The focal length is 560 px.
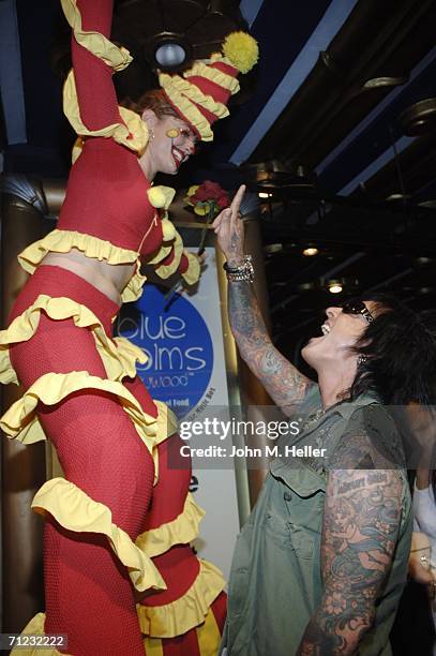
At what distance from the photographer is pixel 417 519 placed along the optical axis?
123 cm

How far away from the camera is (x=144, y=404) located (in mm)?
1171

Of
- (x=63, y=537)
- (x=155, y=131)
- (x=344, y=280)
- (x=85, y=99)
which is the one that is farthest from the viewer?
(x=344, y=280)

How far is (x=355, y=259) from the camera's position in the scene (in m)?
4.25

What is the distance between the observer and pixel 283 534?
3.43 ft

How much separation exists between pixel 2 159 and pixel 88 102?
5.27 feet

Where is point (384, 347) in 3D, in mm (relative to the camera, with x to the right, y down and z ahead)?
(323, 39, 1094)

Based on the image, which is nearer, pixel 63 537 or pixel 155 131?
pixel 63 537

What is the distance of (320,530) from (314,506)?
46 millimetres

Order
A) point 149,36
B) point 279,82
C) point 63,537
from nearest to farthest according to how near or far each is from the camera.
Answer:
point 63,537, point 149,36, point 279,82

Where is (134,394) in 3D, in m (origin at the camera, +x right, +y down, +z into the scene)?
(-0.17, 0.14, 1.16)

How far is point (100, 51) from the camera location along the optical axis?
1050mm

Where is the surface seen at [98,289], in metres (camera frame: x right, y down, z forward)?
(-0.24, -0.08, 1.11)

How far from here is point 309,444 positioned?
1094 millimetres

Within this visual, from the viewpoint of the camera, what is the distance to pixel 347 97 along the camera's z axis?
7.18 feet

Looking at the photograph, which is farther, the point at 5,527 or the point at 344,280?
the point at 344,280

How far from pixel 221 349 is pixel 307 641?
137 cm

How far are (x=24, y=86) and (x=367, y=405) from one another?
1.93 m

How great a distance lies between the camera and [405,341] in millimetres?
1088

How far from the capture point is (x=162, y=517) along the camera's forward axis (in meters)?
1.23

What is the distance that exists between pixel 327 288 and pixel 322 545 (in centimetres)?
261

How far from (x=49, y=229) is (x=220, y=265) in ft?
2.23

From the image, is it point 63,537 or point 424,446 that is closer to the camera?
point 63,537
